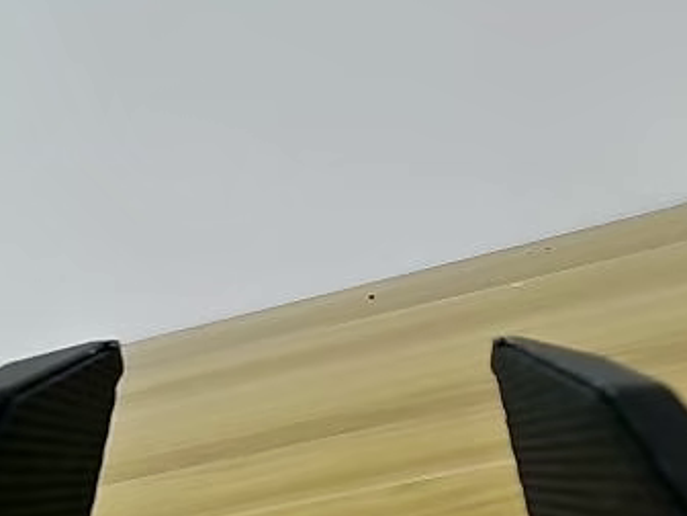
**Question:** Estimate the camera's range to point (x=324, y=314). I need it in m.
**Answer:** 0.556 m

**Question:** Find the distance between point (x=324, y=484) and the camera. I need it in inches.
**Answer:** 11.6 in

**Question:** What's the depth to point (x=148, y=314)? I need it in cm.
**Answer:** 59.7 cm

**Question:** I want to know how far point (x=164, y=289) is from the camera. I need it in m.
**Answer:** 0.589 m

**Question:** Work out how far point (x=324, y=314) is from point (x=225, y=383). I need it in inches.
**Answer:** 5.1 in

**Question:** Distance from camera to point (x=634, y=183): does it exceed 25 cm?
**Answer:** yep

